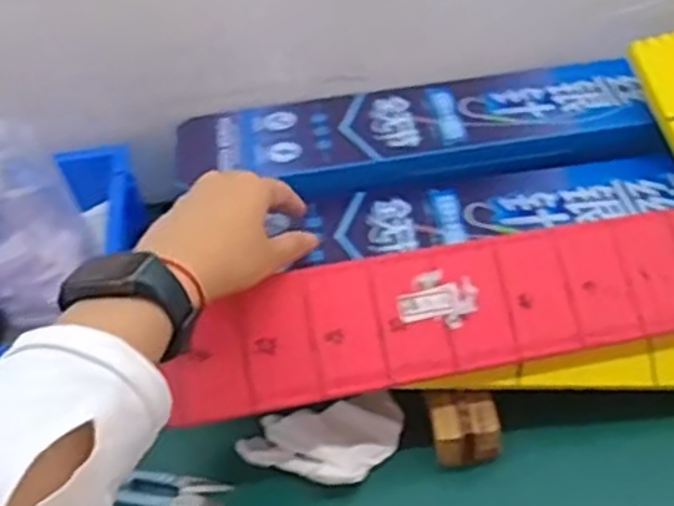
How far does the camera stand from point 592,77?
2.108ft

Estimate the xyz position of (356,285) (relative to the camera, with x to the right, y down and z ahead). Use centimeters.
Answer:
(1.3, 2.1, 50.9)

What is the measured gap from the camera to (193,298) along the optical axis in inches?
15.99

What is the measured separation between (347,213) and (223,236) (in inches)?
5.61

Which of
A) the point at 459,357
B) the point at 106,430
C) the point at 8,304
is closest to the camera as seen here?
the point at 106,430

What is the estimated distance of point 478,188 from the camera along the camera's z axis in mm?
592

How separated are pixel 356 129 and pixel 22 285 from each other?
0.842 feet

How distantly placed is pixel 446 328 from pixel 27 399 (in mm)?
254

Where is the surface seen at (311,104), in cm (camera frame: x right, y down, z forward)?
(-1.6, -11.4, 66.0)

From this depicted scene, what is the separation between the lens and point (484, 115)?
62.3 centimetres

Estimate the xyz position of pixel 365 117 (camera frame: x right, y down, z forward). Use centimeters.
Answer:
(2.4, -10.1, 63.3)

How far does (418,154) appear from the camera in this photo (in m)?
0.60

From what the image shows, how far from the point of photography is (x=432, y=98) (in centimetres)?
64.2

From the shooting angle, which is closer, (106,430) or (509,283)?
(106,430)

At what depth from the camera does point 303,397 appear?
0.49 meters

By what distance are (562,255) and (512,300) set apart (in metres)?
0.05

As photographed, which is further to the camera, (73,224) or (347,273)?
(73,224)

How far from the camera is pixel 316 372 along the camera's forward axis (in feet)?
1.62

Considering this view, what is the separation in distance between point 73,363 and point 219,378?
157mm

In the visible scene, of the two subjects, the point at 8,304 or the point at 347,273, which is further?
the point at 8,304

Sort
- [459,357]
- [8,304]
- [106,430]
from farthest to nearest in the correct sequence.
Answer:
[8,304] > [459,357] > [106,430]

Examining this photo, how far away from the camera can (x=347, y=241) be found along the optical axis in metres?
0.57

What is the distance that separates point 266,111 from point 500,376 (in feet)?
0.92
